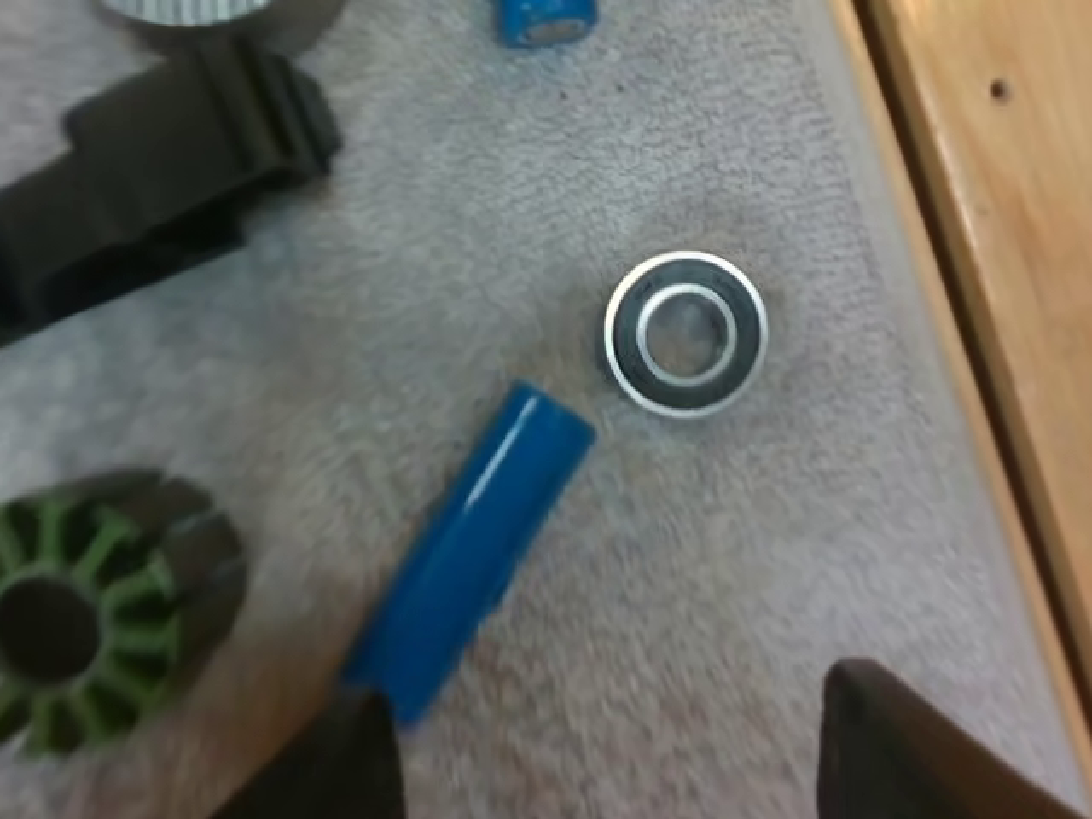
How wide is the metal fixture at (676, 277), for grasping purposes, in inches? I'd say 1 inch.
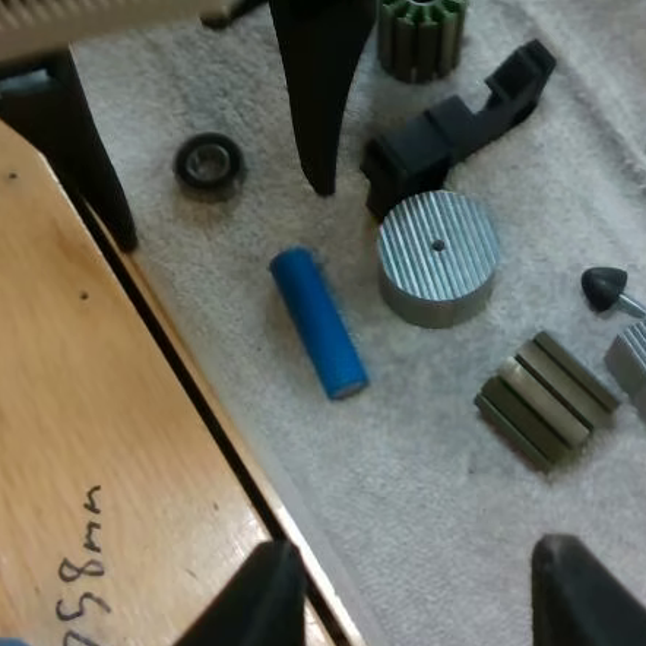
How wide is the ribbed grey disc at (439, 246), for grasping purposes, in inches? I'd say 2 inches.
